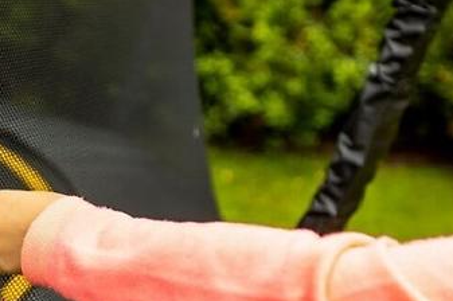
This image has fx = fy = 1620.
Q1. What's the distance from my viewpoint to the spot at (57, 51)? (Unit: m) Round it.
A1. Its depth is about 1.7m.

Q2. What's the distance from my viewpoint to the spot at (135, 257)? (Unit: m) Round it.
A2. Its depth is about 1.2m.

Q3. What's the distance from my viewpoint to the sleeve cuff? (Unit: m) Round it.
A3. Its depth is about 1.3m.

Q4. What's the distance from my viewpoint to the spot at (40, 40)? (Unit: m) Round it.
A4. Its depth is about 1.6m.

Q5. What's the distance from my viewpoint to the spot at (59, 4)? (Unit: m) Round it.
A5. Its depth is about 1.7m.

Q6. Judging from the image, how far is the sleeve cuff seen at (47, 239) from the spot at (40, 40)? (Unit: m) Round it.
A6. Straight line: 0.4m.

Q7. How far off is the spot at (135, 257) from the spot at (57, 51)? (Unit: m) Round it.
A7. Straight line: 0.5m.

